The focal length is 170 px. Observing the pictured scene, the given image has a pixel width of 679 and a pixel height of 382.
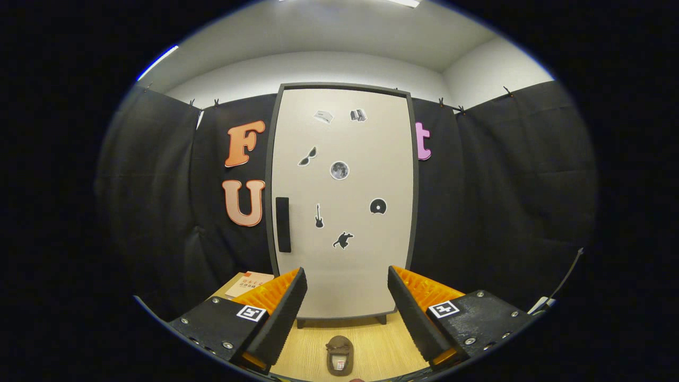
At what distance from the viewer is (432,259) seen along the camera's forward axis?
97.8cm

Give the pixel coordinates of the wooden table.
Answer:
(313,350)

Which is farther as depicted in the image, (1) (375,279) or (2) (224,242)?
(2) (224,242)

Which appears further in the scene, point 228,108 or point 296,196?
point 228,108

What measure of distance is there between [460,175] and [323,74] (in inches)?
47.13

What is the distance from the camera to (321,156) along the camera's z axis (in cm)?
36.1

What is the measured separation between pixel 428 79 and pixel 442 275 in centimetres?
172.9

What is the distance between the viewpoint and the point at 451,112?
2.966 feet

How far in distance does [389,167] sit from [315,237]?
240mm

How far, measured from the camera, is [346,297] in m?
0.39

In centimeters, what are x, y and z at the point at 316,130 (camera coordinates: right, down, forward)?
(-6.2, -17.2, 35.6)

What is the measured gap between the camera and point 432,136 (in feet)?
3.06

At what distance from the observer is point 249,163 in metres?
0.86

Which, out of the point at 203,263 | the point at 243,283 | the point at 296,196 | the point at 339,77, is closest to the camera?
the point at 296,196

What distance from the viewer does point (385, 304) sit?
40.6 centimetres

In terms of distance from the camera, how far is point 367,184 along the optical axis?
1.223 feet

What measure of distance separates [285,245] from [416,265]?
94.2cm

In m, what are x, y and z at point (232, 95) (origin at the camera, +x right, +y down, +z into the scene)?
(-0.793, -0.833, 0.827)
